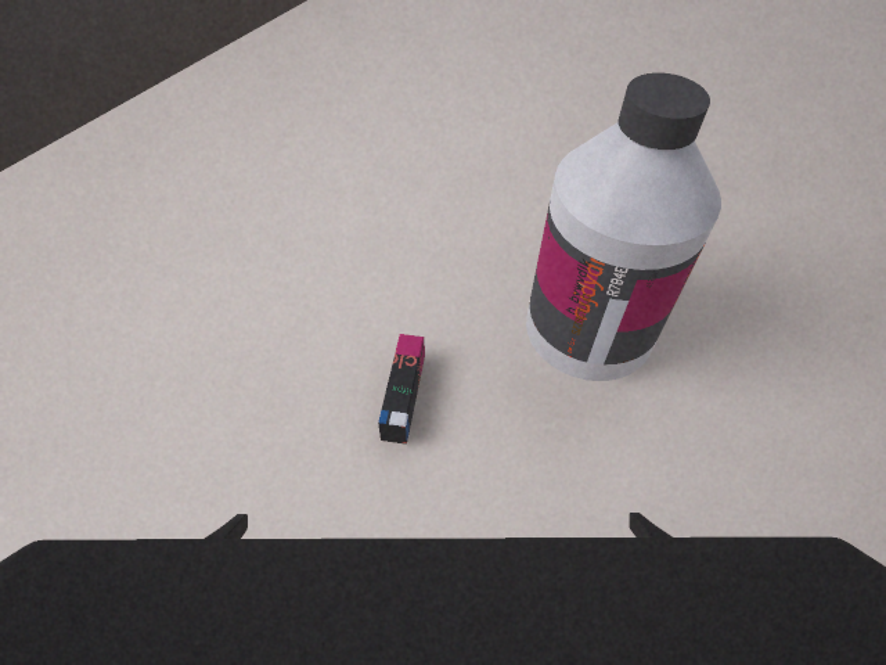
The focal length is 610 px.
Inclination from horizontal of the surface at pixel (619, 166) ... 52 deg
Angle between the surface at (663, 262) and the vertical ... 0 deg
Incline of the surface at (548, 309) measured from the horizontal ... 90 deg
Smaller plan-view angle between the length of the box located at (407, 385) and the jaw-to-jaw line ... 81 deg
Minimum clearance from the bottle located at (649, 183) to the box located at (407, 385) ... 6 centimetres
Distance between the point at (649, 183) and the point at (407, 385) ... 14 centimetres
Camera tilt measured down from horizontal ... 53 deg
